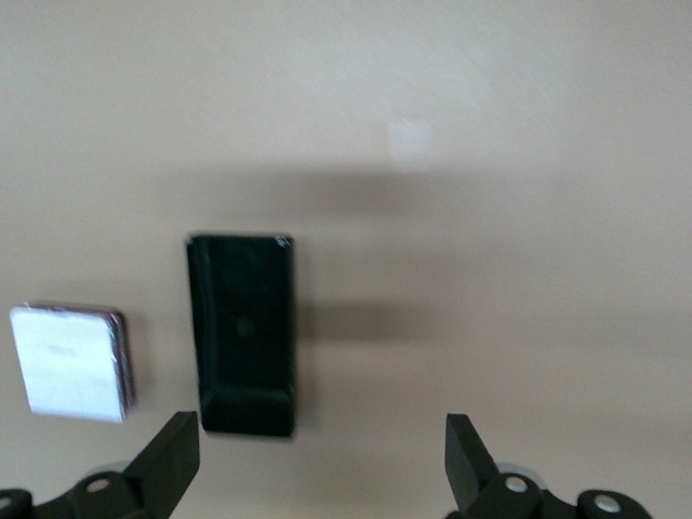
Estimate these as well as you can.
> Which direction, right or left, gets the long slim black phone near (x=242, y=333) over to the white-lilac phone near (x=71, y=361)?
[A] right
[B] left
B
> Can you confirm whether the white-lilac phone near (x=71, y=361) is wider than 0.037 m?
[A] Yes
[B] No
A
